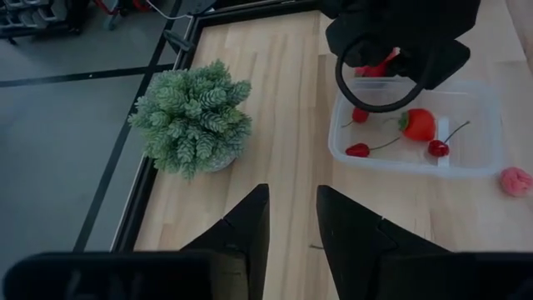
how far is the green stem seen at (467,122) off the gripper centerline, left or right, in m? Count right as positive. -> 0.24
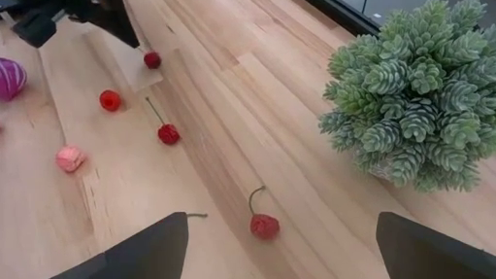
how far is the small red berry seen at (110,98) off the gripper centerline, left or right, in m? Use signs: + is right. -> -0.19
